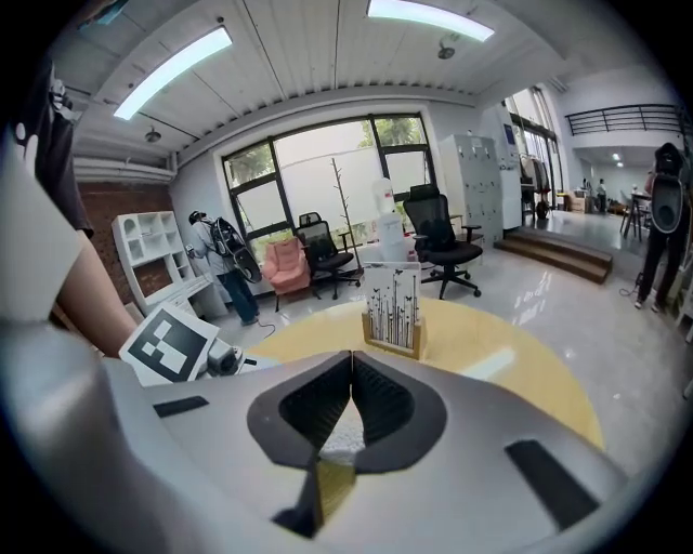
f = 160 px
- I'd like the distance from the camera to the point at (275, 252). Roughly is fine. Tell me briefly.
- Around 8 ft.
- Camera distance of the point at (482, 183)? Roughly is fine. Tell me briefly.
- The camera is 6 ft from the point at (482, 183).
- So is the point at (305, 251) further from the camera than 2.9 ft, would you say?
- yes
- Checking: how far is the point at (305, 251) from the point at (373, 166)? Roughly is fine. Tell me briefly.
- Looks like 6 ft.
- Along the viewing direction, how far away is the point at (373, 166)? Roughly is fine. Tell me briefly.
- The camera is 8 ft from the point at (373, 166).
